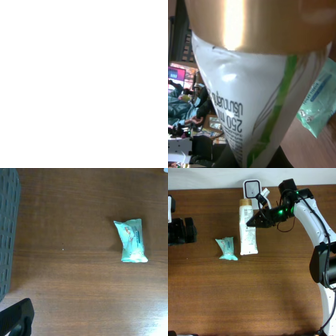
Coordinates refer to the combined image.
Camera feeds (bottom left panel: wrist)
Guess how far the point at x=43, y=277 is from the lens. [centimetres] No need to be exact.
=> 43 centimetres
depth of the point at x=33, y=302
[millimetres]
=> 427 millimetres
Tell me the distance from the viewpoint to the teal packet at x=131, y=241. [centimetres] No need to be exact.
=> 38 centimetres
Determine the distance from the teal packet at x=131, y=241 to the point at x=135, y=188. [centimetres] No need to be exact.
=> 17 centimetres
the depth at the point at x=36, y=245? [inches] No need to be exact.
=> 17 inches
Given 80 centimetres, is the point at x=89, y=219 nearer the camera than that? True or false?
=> true
